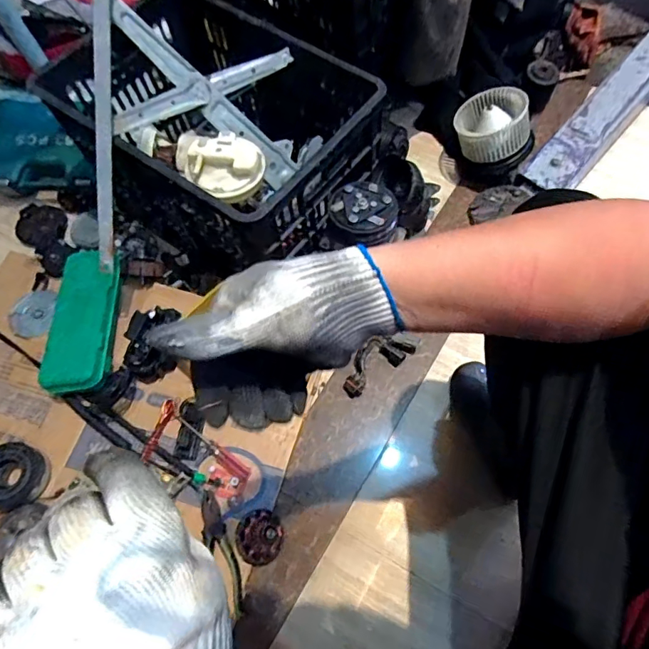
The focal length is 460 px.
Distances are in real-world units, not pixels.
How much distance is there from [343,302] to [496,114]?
89.2 cm

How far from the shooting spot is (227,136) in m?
0.759

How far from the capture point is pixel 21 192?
107.3 centimetres

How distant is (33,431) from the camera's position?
850mm

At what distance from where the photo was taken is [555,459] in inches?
14.07

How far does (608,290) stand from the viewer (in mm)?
285

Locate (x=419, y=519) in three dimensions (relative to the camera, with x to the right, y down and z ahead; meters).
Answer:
(0.158, 0.324, 0.712)

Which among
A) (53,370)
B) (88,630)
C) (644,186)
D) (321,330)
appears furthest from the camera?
(644,186)

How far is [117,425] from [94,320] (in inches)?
7.30

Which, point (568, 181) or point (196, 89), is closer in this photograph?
point (196, 89)

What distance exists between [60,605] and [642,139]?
142.2 cm

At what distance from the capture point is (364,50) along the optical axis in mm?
979

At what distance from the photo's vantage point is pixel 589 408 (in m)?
0.360

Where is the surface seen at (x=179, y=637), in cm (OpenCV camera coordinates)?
(-6.3, 13.9, 19.6)

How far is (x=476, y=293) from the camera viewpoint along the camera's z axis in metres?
0.291

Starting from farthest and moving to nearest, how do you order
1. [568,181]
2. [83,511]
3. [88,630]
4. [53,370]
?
1. [568,181]
2. [53,370]
3. [83,511]
4. [88,630]

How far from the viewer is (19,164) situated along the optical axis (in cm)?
105.9

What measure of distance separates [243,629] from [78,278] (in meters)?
0.675

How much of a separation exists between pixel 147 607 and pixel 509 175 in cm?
104.2

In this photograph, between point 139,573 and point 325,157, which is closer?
point 139,573

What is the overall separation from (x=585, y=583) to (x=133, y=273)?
0.869m

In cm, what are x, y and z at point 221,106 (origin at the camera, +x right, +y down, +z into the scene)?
(-15.7, -34.3, 80.7)

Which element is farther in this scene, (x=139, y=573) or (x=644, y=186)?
(x=644, y=186)
